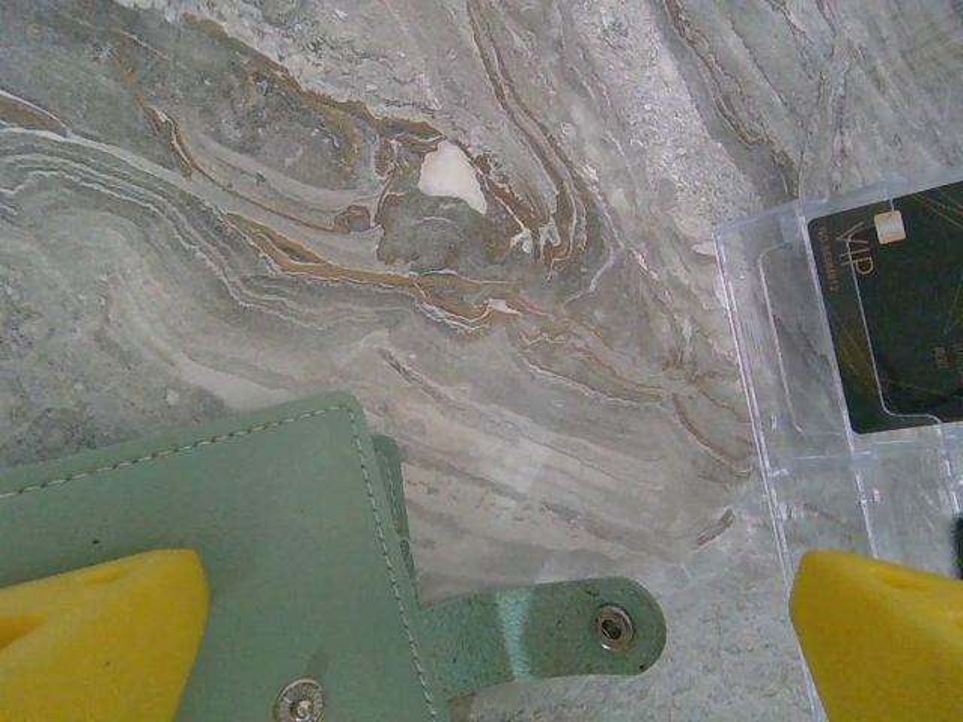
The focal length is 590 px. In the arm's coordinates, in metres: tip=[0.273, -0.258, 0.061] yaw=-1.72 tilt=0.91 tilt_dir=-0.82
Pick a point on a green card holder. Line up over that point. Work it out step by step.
Green card holder: at (286, 495)
Spot straight below the gripper: (405, 567)
Gap right in the picture ≈ -0.024 m
Gap up in the picture ≈ 0.014 m
Picture right, in the arm's axes = (cos(yaw), sin(yaw)) = (cos(-1.72), sin(-1.72)) = (-0.149, -0.989)
Picture up, in the arm's axes = (-sin(yaw), cos(yaw)) = (0.989, -0.149)
Move = gap right × picture right + gap up × picture up = -0.024 × (-0.149, -0.989) + 0.014 × (0.989, -0.149) = (0.017, 0.022) m
Target = tip + move = (0.273, -0.258) + (0.017, 0.022) = (0.290, -0.236) m
Length of the move = √(0.017² + 0.022²) = 0.028 m
Lined up already (within 0.02 m)? 0.028 ≥ 0.02, so no
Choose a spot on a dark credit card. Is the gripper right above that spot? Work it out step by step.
Dark credit card: at (888, 256)
Spot straight below the gripper: (405, 567)
Gap right in the picture ≈ 0.173 m
Gap up in the picture ≈ 0.098 m
Picture right, in the arm's axes = (cos(yaw), sin(yaw)) = (cos(-1.72), sin(-1.72)) = (-0.149, -0.989)
Picture up, in the arm's axes = (-sin(yaw), cos(yaw)) = (0.989, -0.149)
Move = gap right × picture right + gap up × picture up = 0.173 × (-0.149, -0.989) + 0.098 × (0.989, -0.149) = (0.071, -0.186) m
Target = tip + move = (0.273, -0.258) + (0.071, -0.186) = (0.344, -0.444) m
Length of the move = √(0.071² + (-0.186)²) = 0.199 m
Lined up (within 0.02 m)? 0.199 ≥ 0.02, so no
